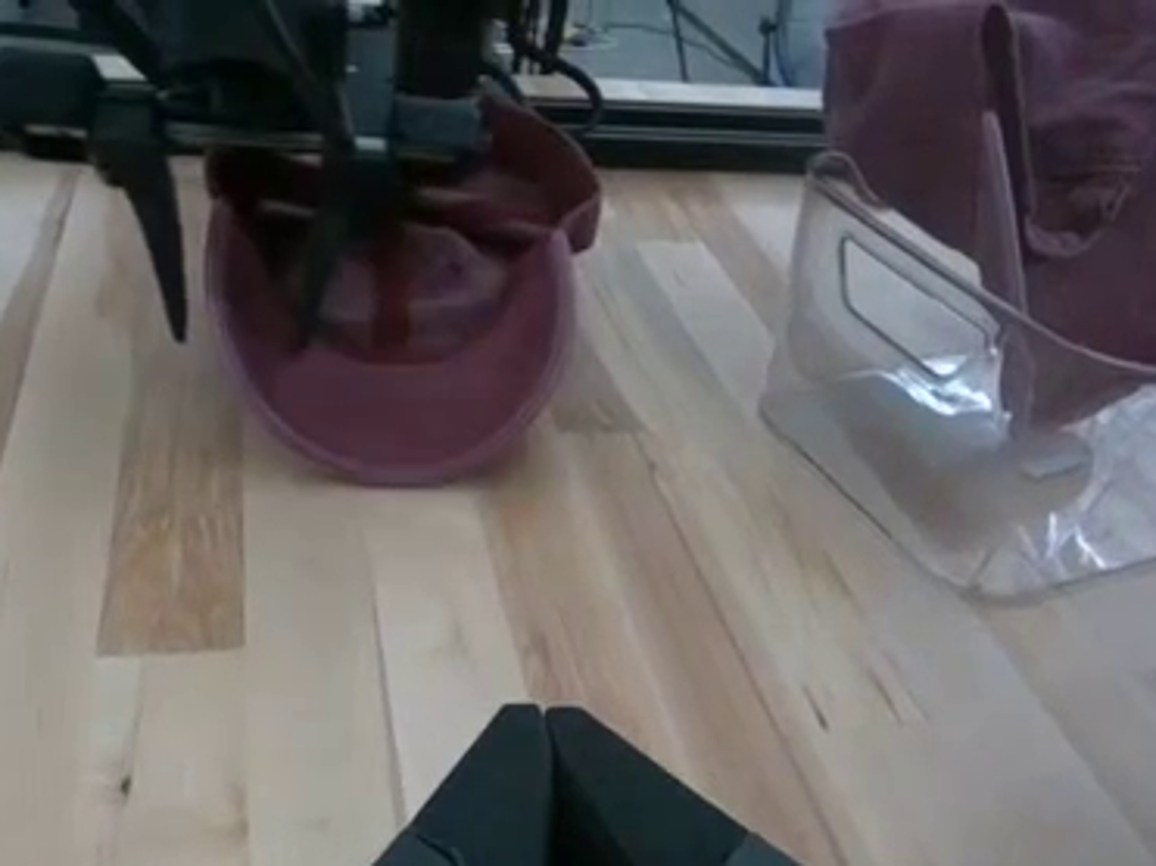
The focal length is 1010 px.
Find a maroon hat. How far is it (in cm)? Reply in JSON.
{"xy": [412, 390], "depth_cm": 41.1}
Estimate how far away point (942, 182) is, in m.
0.403
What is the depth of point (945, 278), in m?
0.333
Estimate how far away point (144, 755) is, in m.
0.290
